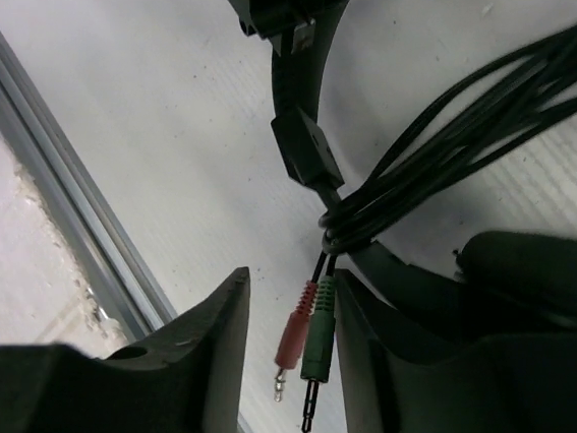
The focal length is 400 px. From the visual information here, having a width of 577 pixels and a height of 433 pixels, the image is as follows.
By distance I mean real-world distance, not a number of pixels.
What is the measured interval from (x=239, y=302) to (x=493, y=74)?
0.428ft

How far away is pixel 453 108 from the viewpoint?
0.530 feet

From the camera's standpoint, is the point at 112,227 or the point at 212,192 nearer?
the point at 212,192

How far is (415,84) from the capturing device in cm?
16.7

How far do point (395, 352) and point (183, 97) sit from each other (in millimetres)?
185

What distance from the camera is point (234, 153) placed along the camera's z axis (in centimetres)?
20.4

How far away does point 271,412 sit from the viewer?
20.6 cm

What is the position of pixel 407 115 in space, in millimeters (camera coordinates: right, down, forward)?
(51, -43, 169)

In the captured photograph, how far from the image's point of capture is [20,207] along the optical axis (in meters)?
0.264

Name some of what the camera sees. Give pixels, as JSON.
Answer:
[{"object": "cable", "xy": [453, 121]}]

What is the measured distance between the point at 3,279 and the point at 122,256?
106mm

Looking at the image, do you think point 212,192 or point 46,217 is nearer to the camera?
point 212,192

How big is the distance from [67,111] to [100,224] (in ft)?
0.246

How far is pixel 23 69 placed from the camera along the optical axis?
0.873ft

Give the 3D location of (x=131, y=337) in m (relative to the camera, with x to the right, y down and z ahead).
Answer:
(-0.092, 0.072, 0.237)

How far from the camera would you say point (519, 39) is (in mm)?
151

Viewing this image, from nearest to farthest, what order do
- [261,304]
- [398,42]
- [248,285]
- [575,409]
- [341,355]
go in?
[575,409]
[341,355]
[248,285]
[398,42]
[261,304]

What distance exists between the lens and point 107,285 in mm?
243
